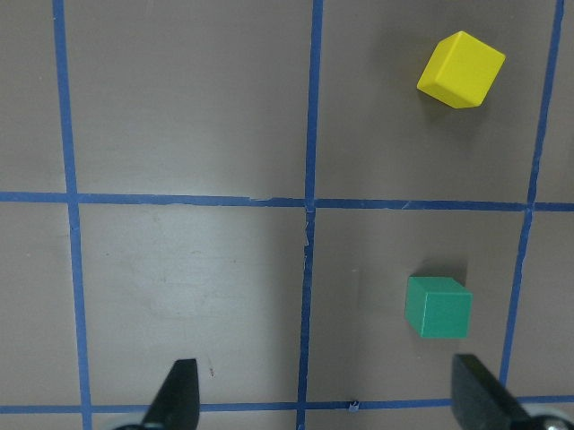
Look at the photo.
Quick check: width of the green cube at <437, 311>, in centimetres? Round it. 7 centimetres
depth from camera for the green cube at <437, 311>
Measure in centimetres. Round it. 42 centimetres
